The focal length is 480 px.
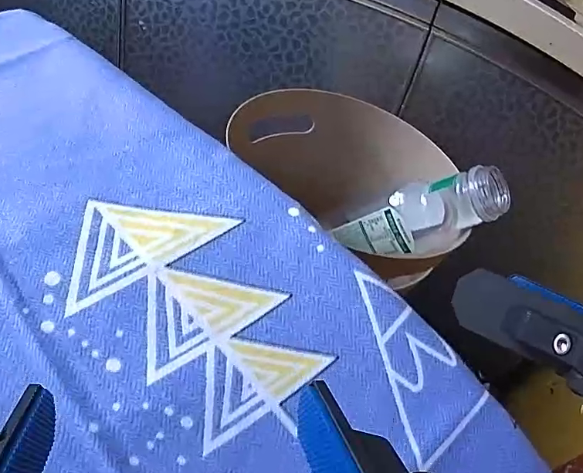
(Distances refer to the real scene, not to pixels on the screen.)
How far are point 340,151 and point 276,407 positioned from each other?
342mm

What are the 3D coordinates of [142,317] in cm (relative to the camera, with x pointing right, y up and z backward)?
(-6.4, -3.5, -19.7)

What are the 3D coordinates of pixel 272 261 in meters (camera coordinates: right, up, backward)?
(-0.009, -0.012, -0.233)

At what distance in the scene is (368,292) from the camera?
9.12 inches

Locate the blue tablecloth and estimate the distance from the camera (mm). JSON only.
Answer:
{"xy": [32, 204], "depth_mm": 219}

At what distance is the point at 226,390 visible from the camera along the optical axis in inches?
7.36

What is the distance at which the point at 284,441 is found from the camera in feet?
0.592

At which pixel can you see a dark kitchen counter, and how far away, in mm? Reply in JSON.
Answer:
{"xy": [248, 3], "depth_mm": 517}

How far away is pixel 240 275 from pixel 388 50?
1.277 ft

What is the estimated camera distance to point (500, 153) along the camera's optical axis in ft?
1.746

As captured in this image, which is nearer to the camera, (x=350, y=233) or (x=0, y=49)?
(x=0, y=49)

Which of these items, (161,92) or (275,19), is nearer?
(275,19)

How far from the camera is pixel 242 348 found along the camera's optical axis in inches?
7.92

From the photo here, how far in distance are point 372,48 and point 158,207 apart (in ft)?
1.232

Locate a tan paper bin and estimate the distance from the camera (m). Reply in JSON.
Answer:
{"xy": [333, 157], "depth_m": 0.490}

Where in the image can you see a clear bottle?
[434, 207]

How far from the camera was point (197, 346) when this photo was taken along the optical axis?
0.195 m

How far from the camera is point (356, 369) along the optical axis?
0.210 metres

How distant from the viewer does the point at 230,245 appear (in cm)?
23.3

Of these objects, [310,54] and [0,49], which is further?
[310,54]

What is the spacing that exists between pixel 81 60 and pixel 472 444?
34.8 cm
